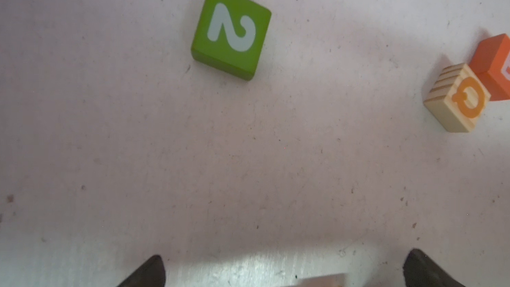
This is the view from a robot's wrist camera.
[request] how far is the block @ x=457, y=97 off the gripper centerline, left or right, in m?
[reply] Right by 0.112 m
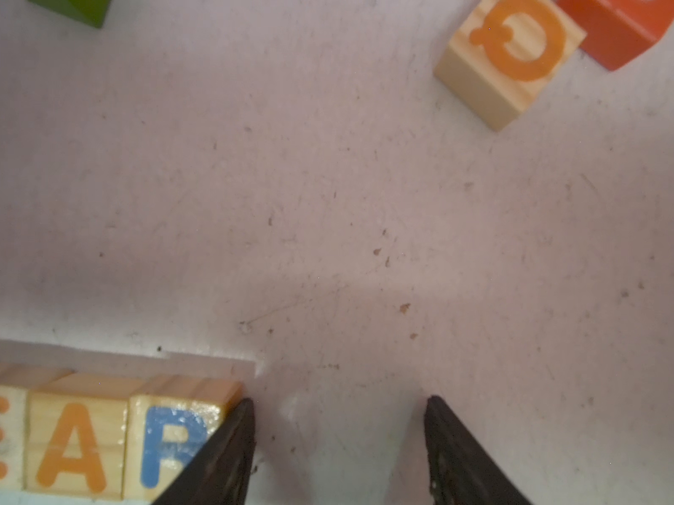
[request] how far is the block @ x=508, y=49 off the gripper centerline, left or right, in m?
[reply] Right by 0.048 m
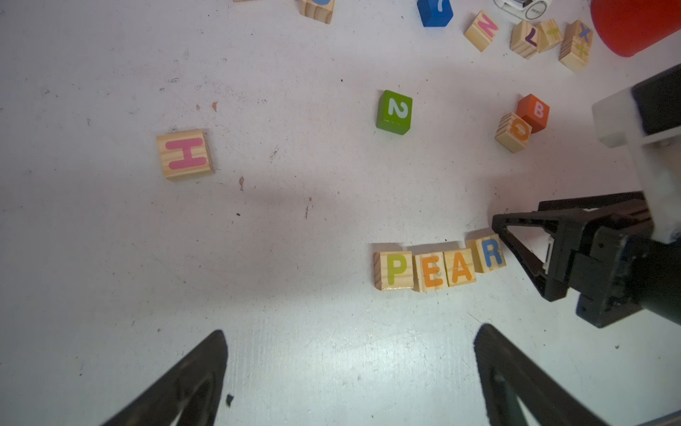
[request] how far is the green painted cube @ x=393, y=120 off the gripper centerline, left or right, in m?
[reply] Right by 0.049 m
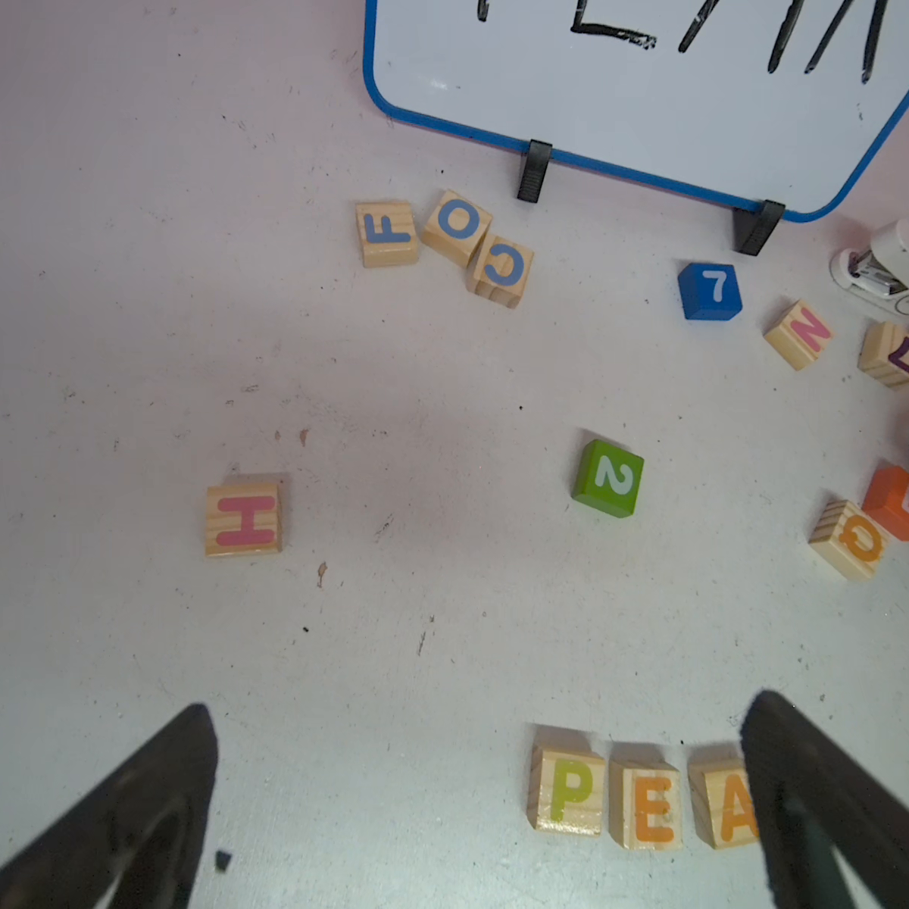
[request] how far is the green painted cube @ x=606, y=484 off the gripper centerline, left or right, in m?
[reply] Right by 0.076 m
